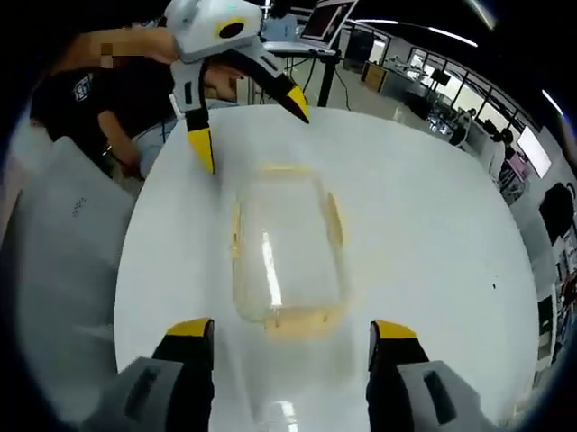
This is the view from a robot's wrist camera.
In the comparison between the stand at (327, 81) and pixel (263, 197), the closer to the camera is pixel (263, 197).
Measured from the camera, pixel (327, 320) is 15.8 cm away.
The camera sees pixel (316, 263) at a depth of 18.6 cm.
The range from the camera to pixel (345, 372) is 13.3 cm.
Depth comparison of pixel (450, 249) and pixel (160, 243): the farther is pixel (450, 249).
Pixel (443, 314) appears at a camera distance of 16.4 cm.
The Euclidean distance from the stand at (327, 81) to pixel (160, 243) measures 73.9 cm.
